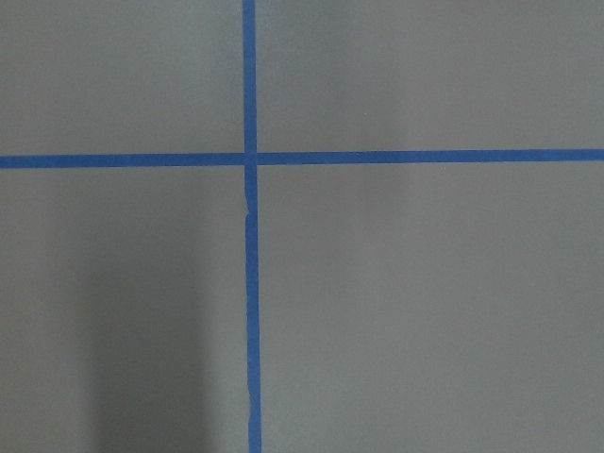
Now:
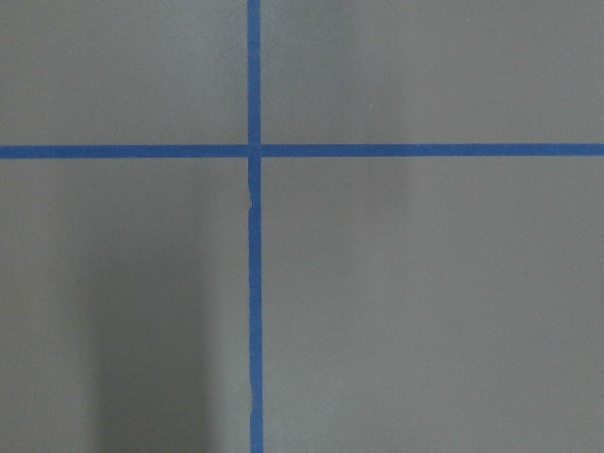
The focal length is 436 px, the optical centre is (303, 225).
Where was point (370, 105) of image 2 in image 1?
[365, 112]
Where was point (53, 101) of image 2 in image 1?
[50, 111]
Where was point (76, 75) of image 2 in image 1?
[74, 85]
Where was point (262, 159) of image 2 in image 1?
[259, 167]
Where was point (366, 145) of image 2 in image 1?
[361, 152]
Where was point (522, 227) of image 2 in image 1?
[516, 232]
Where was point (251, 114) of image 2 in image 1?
[247, 123]
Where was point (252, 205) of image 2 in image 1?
[249, 212]
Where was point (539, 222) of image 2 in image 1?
[533, 227]
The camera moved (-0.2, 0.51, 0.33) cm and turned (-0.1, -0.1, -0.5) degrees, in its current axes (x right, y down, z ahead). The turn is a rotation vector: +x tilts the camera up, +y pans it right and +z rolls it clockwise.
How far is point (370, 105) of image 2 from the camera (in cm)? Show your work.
In image 1: (365, 112)
Lens distortion: small
Corrected for the turn = (365, 112) rotated by (0.1, 0.1, 0.5) degrees = (367, 112)
Disparity in y = 112 - 105 = 7 px, too small to triangulate
Estimated depth ~ 35.0 cm
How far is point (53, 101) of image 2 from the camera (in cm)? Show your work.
In image 1: (50, 111)
Lens distortion: small
Corrected for the turn = (50, 111) rotated by (0.1, 0.1, 0.5) degrees = (52, 108)
Disparity in y = 108 - 101 = 7 px, too small to triangulate
Estimated depth ~ 33.6 cm
